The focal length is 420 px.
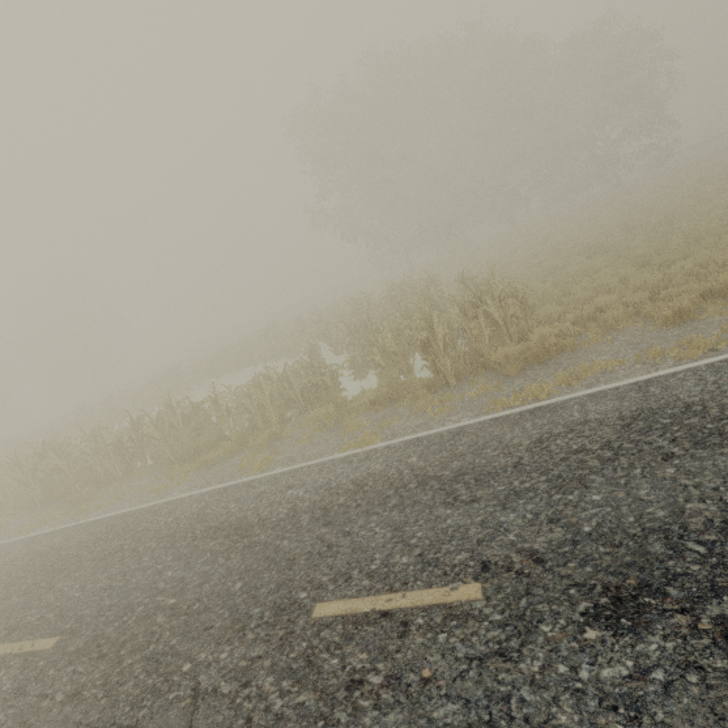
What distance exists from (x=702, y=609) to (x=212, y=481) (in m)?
9.09

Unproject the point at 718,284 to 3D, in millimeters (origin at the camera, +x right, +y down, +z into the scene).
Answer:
(7006, -1585, 8372)

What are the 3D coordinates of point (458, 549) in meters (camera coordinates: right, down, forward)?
(0.98, 1.94, 4.45)

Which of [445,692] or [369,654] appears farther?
[369,654]

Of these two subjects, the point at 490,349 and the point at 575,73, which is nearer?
the point at 490,349

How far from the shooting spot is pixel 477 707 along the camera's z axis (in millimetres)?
3009

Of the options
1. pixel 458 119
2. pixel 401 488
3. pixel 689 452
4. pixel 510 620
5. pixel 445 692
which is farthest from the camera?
pixel 458 119

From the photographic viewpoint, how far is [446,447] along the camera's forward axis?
21.8ft

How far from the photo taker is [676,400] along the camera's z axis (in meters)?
5.46

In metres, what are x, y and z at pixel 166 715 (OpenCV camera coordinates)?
(-1.84, 3.28, 3.95)

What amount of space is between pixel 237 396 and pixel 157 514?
673cm

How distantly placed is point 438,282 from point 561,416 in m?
11.9

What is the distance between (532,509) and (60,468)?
46.8 feet

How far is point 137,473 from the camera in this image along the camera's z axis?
1246 centimetres

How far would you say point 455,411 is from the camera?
8253 mm

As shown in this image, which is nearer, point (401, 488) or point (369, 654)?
point (369, 654)

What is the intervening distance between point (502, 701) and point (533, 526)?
171 cm

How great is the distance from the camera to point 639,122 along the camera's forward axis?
32103 mm

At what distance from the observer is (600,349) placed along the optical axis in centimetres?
827

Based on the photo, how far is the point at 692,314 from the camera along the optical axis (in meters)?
7.93

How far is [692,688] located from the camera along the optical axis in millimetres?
2653

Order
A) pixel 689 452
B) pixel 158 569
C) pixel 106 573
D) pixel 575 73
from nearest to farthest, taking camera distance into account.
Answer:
pixel 689 452
pixel 158 569
pixel 106 573
pixel 575 73
